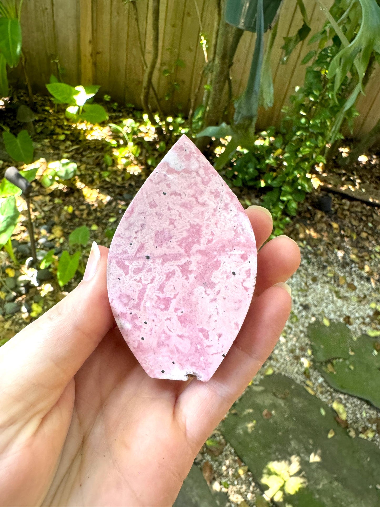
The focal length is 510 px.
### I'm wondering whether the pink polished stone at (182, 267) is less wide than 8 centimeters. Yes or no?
yes

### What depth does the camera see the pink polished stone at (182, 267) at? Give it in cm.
About 16.3 centimeters from the camera.

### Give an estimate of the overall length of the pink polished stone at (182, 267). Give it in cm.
Probably 7.5 centimeters.

